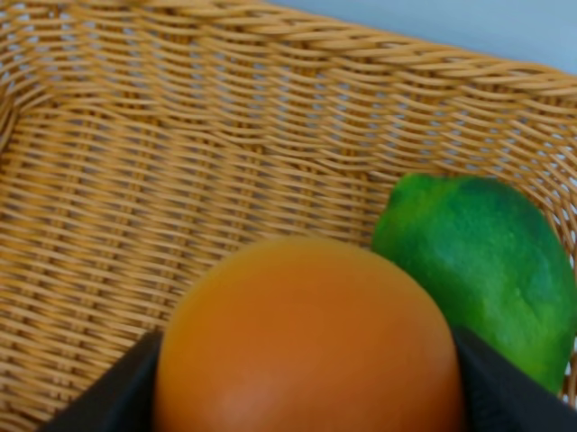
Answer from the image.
How distant is the green lime at pixel (477, 260) from the red-yellow peach-like fruit at pixel (306, 342)? In cm, please.
9.7

What depth would a depth sensor at the camera report for the red-yellow peach-like fruit at pixel (306, 342)? In cm, please.
8.9

how far away is the surface at (141, 230) from the surface at (91, 409)
In cm, please.
13.7

Where along the depth axis is the green lime at pixel (477, 260), counting from the camera? In cm, please.
16.9

what depth is the surface at (282, 380) at
In cm, please.
8.6

what is distance between the surface at (323, 99) and the surface at (282, 380)
In cm, please.
15.1

When you look at this picture and think about how far things are from the camera, which would you say is nearer, the surface at (64, 119) or the surface at (91, 409)?
surface at (91, 409)

How long would a straight line from the surface at (64, 119) to the surface at (417, 122) be? In cm, please.
15.1

